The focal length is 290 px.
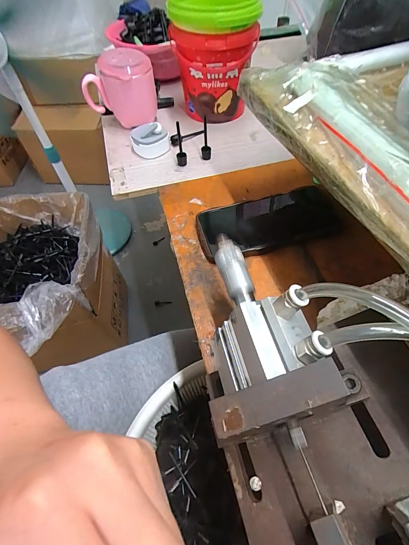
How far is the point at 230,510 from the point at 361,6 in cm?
59.1

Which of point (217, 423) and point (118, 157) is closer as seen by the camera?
point (217, 423)

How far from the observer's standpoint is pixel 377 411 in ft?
0.606

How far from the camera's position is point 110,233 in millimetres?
1340

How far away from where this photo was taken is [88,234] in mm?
747

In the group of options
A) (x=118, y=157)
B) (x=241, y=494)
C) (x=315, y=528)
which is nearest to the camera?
(x=315, y=528)

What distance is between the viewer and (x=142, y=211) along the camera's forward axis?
148.8 cm

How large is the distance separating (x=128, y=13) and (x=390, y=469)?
3.015 feet

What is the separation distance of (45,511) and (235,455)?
0.491ft

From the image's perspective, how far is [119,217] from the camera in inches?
54.45

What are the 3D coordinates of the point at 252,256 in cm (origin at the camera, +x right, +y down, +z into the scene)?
(5.5, -1.9, 32.7)

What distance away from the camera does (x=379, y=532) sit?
0.158 m

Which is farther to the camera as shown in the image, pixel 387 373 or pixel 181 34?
pixel 181 34

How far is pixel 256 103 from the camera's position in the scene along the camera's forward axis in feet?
0.907

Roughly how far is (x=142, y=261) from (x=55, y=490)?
1.197 metres

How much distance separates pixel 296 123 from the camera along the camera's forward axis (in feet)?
0.772

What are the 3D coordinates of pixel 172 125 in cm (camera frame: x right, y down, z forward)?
(-5.7, -26.7, 52.6)

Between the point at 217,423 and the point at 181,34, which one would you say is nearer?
the point at 217,423

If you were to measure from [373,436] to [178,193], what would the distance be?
340 mm

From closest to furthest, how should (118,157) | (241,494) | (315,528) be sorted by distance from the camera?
(315,528) → (241,494) → (118,157)

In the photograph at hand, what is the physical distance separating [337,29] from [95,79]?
0.347 metres

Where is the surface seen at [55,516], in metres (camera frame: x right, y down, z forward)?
(-0.043, 0.071, 0.085)

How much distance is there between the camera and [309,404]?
140 millimetres
